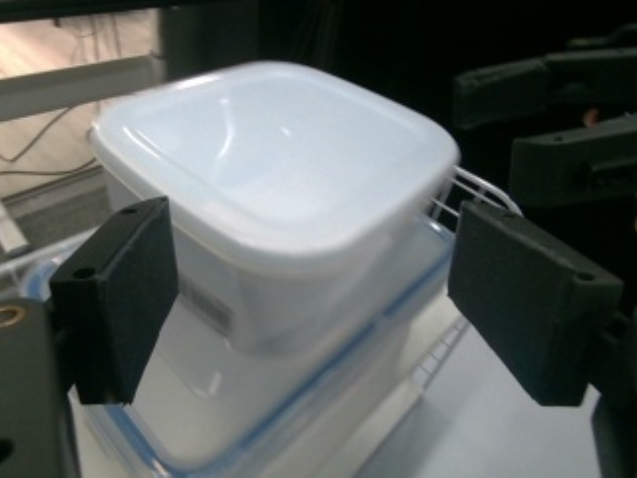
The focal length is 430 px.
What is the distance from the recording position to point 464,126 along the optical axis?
0.213m

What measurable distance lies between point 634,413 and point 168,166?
6.65 inches

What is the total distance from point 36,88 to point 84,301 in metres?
1.678

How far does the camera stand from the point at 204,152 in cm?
19.9

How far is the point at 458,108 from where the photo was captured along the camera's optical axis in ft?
0.688

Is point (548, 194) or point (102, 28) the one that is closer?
point (548, 194)

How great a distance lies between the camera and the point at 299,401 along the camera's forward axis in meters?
0.159

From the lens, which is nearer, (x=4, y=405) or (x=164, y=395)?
(x=4, y=405)

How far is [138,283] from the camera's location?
84mm

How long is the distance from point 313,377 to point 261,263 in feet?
0.163

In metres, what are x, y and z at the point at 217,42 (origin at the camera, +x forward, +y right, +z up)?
(1.686, -0.401, 0.780)

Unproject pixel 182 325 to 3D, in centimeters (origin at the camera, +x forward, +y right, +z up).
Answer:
(17.1, -5.5, -3.5)

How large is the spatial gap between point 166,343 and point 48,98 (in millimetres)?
1634

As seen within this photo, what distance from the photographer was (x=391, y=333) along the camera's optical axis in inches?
8.06

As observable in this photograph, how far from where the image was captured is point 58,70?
1.409 m

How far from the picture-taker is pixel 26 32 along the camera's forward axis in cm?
214.6

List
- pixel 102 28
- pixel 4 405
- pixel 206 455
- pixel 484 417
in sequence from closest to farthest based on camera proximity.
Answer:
pixel 4 405 < pixel 206 455 < pixel 484 417 < pixel 102 28
